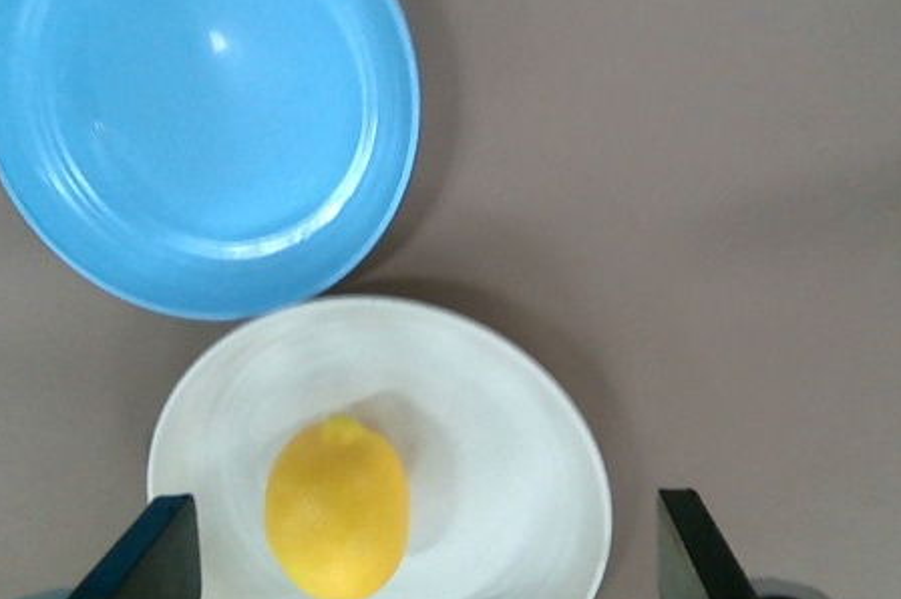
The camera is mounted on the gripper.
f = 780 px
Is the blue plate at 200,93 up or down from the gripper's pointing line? Up
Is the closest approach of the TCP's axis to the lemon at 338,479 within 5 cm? No
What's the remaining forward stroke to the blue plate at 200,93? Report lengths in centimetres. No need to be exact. 19 cm
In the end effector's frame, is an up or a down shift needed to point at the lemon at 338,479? Down
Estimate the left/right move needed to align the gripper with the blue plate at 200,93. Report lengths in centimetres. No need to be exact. Left: 11 cm
